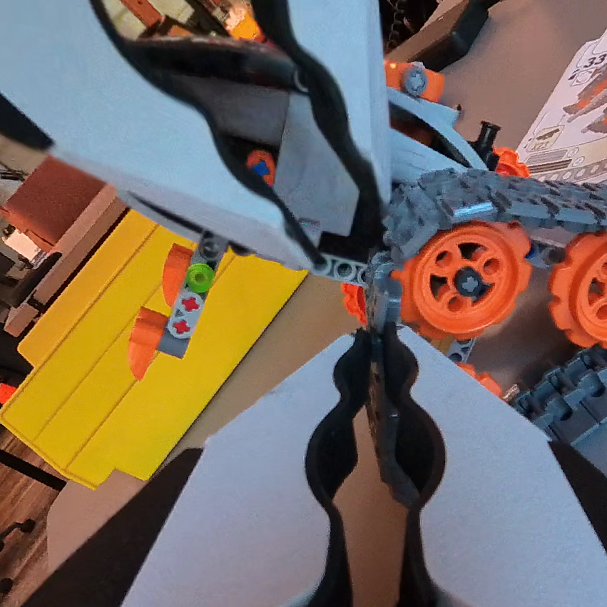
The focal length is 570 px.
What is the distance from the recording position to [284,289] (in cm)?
42.4

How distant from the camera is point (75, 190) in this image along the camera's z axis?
2747mm

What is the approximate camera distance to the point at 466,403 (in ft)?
0.327

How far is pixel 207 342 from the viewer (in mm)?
406

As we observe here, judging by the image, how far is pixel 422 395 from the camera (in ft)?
0.339

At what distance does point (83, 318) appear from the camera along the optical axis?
371 millimetres

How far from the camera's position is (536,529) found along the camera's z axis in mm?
72

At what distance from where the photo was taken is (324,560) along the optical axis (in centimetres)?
7.1
